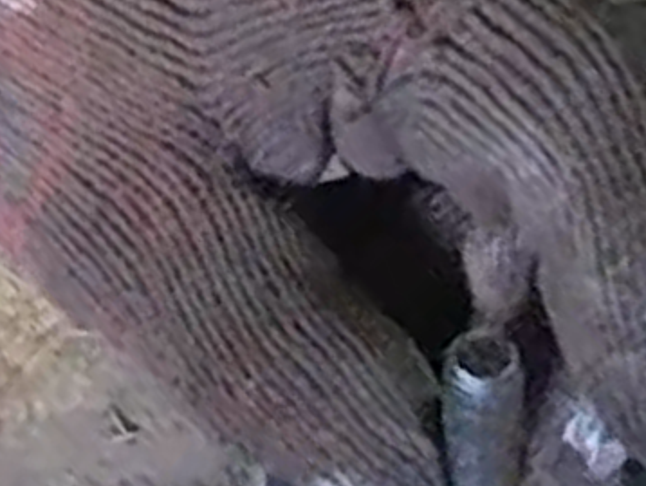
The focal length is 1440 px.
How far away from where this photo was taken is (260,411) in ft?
0.64

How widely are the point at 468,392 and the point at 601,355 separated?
0.02 metres

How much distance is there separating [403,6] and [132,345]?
0.06 meters

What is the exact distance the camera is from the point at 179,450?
1.18m

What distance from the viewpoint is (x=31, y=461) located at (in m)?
1.17

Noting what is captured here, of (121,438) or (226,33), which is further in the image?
(121,438)

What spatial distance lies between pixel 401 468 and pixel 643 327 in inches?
1.59

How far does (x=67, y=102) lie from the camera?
0.642 ft

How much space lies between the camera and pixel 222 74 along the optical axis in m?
0.19

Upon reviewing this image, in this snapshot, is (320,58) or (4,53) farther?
(4,53)

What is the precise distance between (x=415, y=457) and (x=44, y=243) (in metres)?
0.06

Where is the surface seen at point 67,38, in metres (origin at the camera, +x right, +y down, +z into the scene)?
(-0.035, -0.028, 0.194)

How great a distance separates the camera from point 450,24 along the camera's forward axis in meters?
0.17

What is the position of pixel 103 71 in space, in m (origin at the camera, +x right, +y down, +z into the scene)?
(-0.030, -0.023, 0.192)

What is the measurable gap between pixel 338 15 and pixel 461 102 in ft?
0.06

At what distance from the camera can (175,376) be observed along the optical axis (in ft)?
0.66

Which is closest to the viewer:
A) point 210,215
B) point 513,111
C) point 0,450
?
point 513,111

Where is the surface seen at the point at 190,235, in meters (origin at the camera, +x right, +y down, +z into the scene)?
(-0.018, -0.001, 0.196)

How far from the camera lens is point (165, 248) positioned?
0.20 m

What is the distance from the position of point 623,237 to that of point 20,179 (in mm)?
84

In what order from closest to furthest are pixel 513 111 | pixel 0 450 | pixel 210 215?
pixel 513 111
pixel 210 215
pixel 0 450

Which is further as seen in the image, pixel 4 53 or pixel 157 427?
pixel 157 427

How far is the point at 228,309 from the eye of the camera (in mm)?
196
